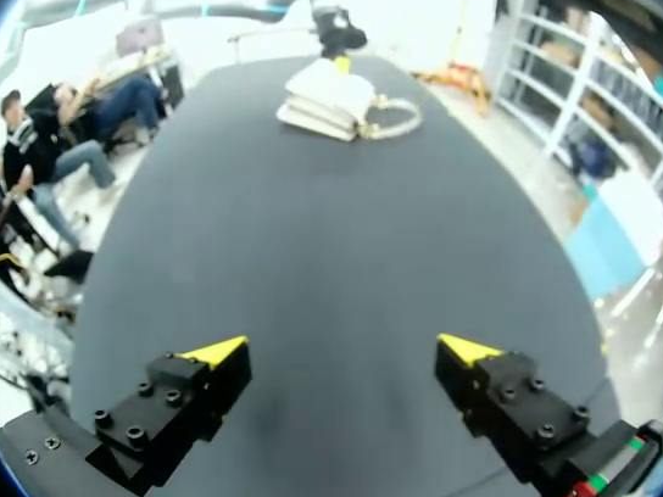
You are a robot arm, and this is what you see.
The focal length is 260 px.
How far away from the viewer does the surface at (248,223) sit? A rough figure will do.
293 millimeters from the camera.
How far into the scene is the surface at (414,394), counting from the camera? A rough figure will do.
The surface at (414,394) sits about 189 millimeters away.
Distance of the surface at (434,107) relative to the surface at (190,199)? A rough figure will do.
559 millimeters or so.
